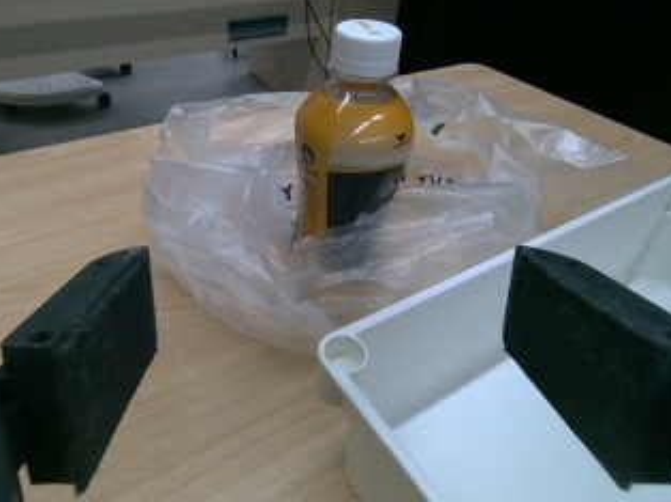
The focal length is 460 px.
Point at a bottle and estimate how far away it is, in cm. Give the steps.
Position in the image: (357, 150)
Opposite edges: (295, 129), (413, 129)
Span in the image = 413 - 295 = 118 px
Actual span: about 5.5 cm
Distance = focal length * actual span / span in the image = 460 * 5.5 / 118 = 21.4 cm
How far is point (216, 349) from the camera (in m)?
0.27
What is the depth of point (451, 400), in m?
0.25
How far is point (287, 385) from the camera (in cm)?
25.2
